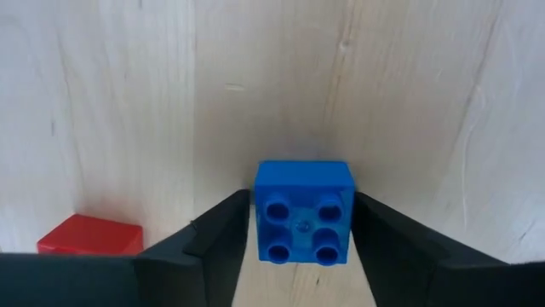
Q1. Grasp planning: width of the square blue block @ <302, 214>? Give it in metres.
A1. 0.030 m

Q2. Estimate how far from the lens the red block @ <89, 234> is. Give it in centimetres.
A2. 11.1 cm

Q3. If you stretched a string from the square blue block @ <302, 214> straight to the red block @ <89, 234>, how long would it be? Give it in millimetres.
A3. 88 mm

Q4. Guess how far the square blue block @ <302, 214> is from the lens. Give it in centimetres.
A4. 8.8 cm

